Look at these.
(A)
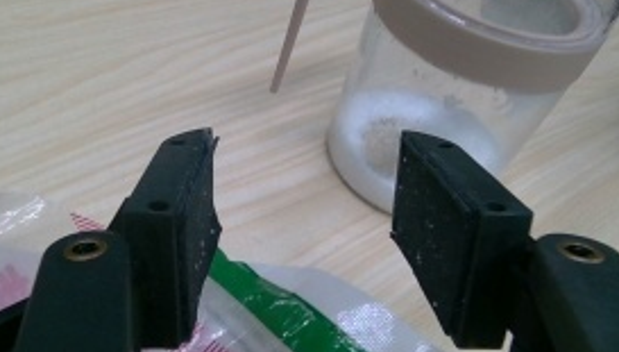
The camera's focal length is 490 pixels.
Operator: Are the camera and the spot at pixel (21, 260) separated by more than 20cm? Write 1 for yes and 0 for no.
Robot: 0
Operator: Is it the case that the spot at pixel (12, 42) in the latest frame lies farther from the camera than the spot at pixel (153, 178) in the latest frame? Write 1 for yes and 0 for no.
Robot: 1
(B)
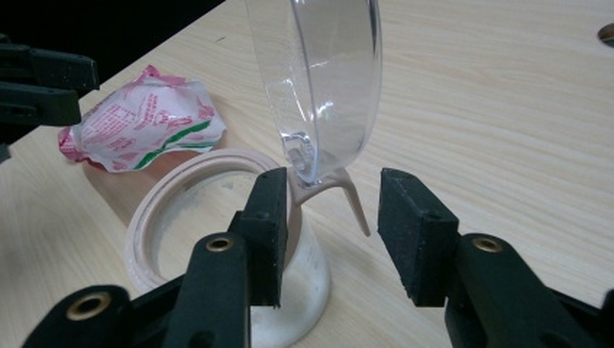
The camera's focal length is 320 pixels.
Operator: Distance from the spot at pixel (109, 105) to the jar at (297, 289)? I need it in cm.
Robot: 27.4
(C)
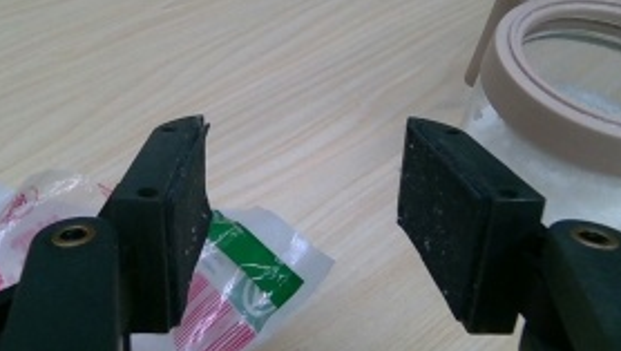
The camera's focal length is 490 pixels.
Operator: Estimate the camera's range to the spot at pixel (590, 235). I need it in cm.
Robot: 7.6
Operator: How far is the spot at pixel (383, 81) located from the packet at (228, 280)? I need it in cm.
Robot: 18.1
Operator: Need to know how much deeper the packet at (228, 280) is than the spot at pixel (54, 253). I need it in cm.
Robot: 9.3
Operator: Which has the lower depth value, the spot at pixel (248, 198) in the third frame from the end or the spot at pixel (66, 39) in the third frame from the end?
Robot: spot at pixel (248, 198) in the third frame from the end
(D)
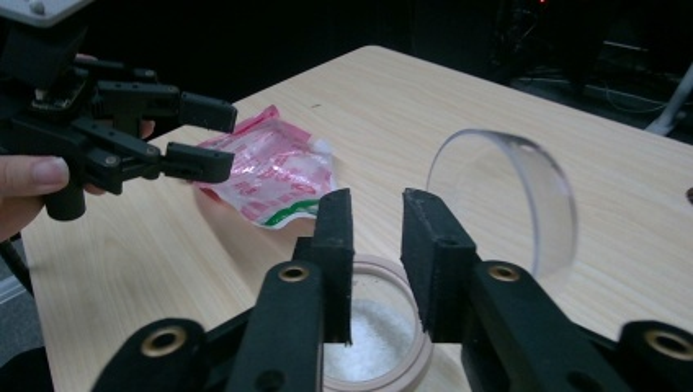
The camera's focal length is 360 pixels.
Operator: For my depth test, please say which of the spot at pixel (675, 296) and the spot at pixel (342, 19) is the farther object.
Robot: spot at pixel (342, 19)
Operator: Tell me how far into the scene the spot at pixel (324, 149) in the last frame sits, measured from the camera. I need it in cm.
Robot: 41.3
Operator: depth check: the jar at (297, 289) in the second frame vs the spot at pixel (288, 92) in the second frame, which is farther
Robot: jar at (297, 289) in the second frame
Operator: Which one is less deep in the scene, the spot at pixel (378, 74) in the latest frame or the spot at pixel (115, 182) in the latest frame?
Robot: spot at pixel (115, 182) in the latest frame
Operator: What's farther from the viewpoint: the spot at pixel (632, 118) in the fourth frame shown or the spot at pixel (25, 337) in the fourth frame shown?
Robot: spot at pixel (632, 118) in the fourth frame shown
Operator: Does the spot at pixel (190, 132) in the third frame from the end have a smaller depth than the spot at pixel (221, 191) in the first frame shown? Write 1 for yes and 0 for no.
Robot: 0
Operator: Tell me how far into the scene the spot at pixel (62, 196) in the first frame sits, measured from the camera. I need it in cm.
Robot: 18.7
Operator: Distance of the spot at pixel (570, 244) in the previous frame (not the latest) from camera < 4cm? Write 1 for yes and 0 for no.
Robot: 0
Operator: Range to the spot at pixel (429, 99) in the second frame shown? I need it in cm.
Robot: 27.8
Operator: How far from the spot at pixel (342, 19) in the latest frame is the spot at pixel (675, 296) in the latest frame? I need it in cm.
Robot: 133.2
